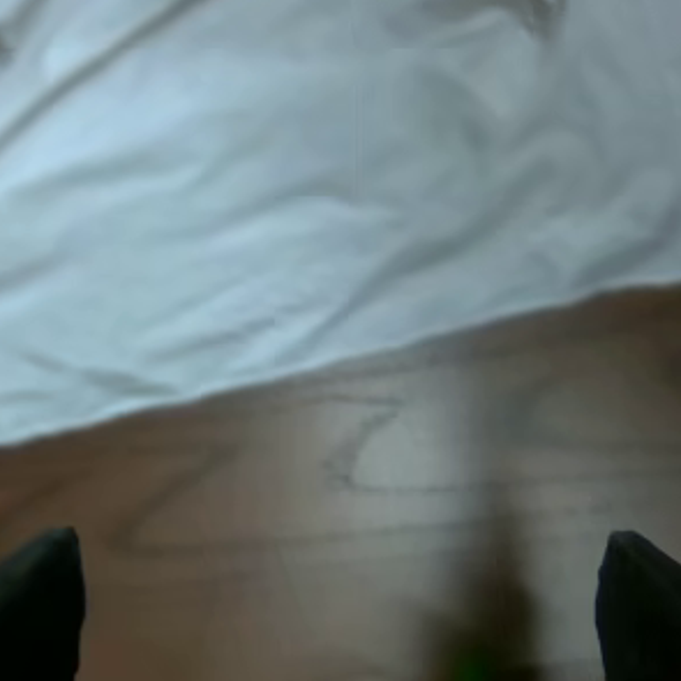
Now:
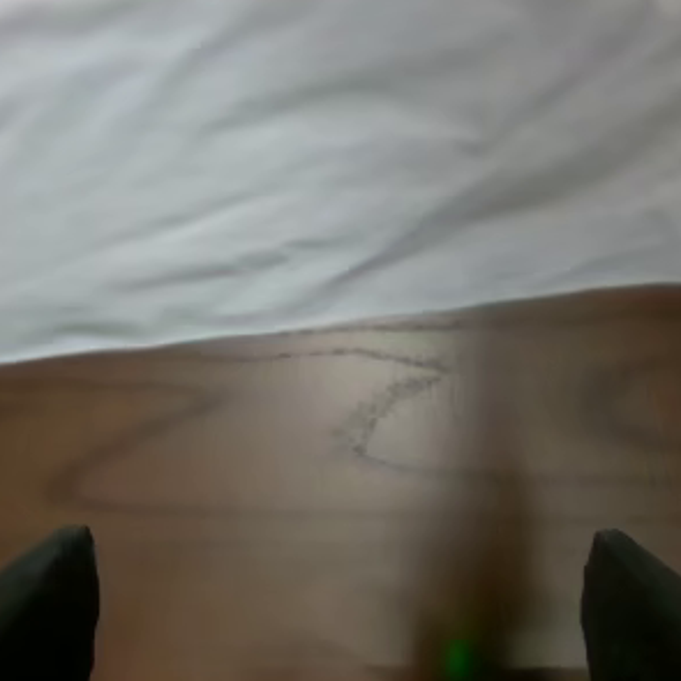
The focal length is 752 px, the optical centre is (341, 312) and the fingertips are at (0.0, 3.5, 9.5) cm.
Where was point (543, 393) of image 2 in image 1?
[478, 413]
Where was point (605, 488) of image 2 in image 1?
[543, 488]
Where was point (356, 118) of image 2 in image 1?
[310, 213]
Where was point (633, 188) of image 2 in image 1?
[512, 237]
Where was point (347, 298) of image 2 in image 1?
[324, 345]
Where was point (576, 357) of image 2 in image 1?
[496, 382]
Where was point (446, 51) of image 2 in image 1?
[365, 159]
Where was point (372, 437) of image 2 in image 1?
[355, 466]
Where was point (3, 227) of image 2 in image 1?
[70, 322]
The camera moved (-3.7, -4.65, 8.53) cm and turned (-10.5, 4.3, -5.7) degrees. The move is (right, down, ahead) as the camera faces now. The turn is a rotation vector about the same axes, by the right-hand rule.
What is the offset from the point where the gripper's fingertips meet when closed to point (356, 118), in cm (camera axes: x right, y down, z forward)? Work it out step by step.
Same point in image 1: (310, 213)
Lens distortion: small
With the camera's turn undone = (310, 213) rotated by (10.5, -4.3, 5.7) degrees = (268, 61)
Disparity in x = 268 - 356 = -88 px
Pixels from centre = 268 - 341 = -73 px
Depth = (focal length · move right - pixels from centre · move ahead) / disparity = (752 · (-3.7) - (-73) · 8.53) / (-88) = (-2782.4 - (-622.69)) / (-88) = -2159.71 / (-88) = 24.5 cm
Right of the camera = (x - centre x) · depth / focal length = (356 - 341) · 24.5 / 752 = 0.5 cm
Down from the camera = (y - centre y) · depth / focal length = (118 - 312) · 24.5 / 752 = -6.3 cm
From the fingertips = (right, down, depth) - fingertips = (0.5, -6.3, 24.5) - (0.0, 3.5, 9.5) = (0.5, -9.8, 15.0) cm
If I closed now, would that point be between the fingertips? no
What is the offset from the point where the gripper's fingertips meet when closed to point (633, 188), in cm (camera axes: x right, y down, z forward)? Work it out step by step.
Same point in image 1: (512, 237)
Lens distortion: small
With the camera's turn undone = (512, 237) rotated by (10.5, -4.3, 5.7) degrees = (472, 111)
Disparity in x = 472 - 633 = -161 px
Pixels from centre = 472 - 341 = 131 px
Depth = (focal length · move right - pixels from centre · move ahead) / disparity = (752 · (-3.7) - 131 · 8.53) / (-161) = (-2782.4 - 1117.43) / (-161) = -3899.83 / (-161) = 24.2 cm
Right of the camera = (x - centre x) · depth / focal length = (633 - 341) · 24.2 / 752 = 9.4 cm
Down from the camera = (y - centre y) · depth / focal length = (188 - 312) · 24.2 / 752 = -4.0 cm
From the fingertips = (right, down, depth) - fingertips = (9.4, -4.0, 24.2) - (0.0, 3.5, 9.5) = (9.4, -7.5, 14.7) cm
If I closed now, would that point be between the fingertips? no
